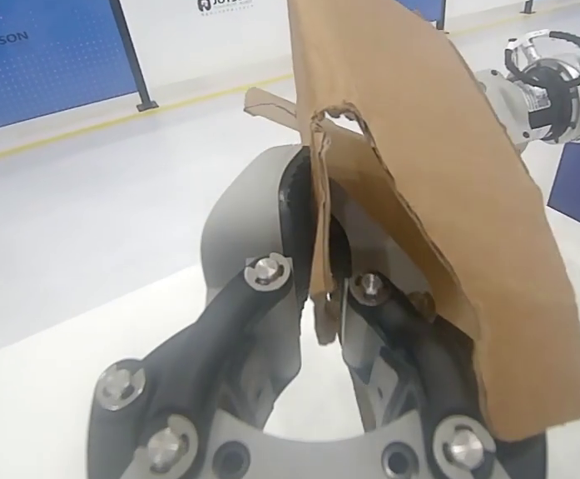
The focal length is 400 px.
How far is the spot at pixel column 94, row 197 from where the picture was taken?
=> 2.1 m
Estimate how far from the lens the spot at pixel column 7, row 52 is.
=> 2.4 m
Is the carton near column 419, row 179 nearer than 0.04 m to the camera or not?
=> no
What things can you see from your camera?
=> Gripper fingers, torn cardboard, blue panels, a white surface, a yellow floor line and part of some pale machinery.
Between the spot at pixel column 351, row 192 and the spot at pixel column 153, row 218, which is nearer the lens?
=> the spot at pixel column 351, row 192
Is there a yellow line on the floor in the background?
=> Yes, a yellow line runs across the pale floor.
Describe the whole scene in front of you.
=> My two dark gripper fingers are in the foreground, with a torn piece of brown cardboard at their tips. Below them is a white surface, and beyond it a pale floor with a yellow line runs past blue and white panels. Part of a pale machine with a dark cable is visible at the upper right.
